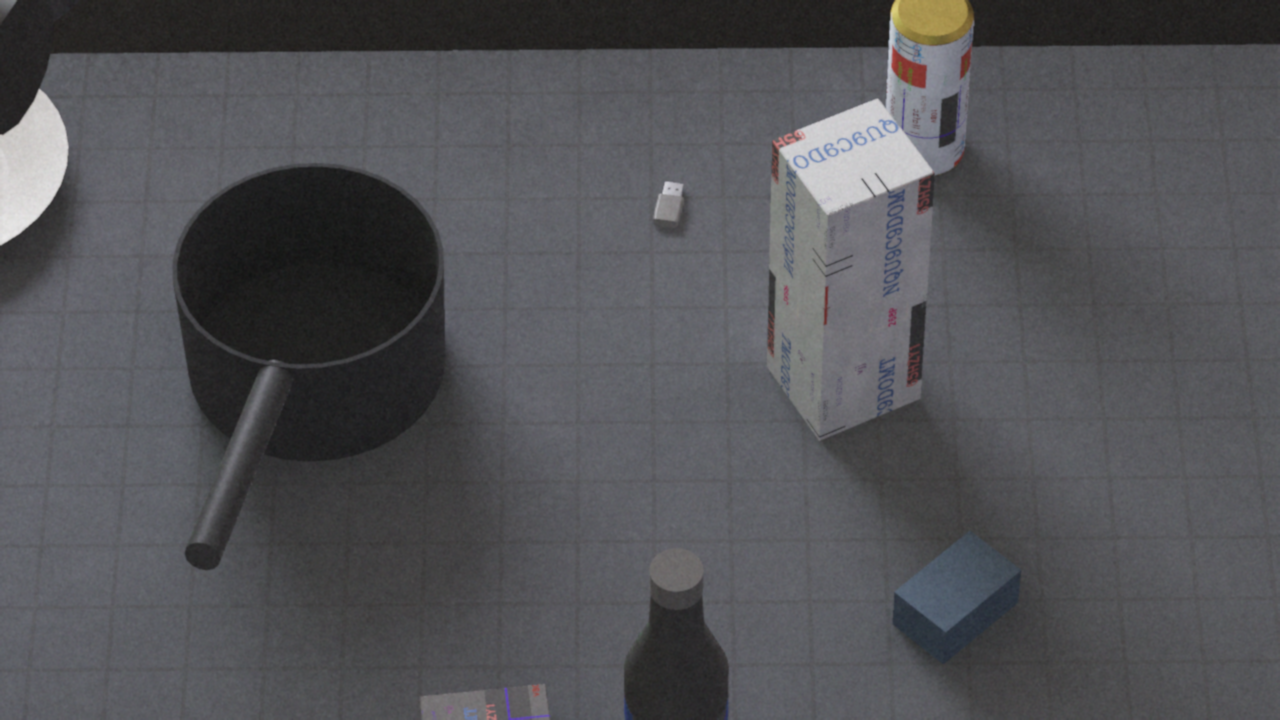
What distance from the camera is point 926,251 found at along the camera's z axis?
287.3 cm

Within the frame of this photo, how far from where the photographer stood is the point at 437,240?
294.6cm

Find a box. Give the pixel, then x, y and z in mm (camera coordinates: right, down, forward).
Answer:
(848,268), at (126, -55, 2846)

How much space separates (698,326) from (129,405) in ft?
1.206

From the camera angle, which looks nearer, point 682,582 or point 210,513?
point 682,582

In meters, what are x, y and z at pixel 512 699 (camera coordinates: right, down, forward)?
(-0.076, 0.203, 2.803)

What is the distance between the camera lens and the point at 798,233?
285.6 centimetres

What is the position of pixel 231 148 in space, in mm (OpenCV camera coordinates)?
(-272, -141, 3126)

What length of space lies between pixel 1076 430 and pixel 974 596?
0.175m

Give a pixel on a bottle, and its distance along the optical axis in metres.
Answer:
[676, 649], 2.640 metres

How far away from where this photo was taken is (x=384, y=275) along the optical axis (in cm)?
304.7

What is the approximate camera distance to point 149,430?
9.750 feet

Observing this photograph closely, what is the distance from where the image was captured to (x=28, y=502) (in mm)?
2935

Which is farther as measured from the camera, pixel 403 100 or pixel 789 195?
pixel 403 100

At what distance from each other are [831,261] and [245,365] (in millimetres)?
368

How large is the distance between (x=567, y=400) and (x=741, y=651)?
22.5cm

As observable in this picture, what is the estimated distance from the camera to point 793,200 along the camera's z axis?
2.843 m

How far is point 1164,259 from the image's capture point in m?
3.059

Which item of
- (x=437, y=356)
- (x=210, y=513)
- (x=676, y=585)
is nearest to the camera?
(x=676, y=585)
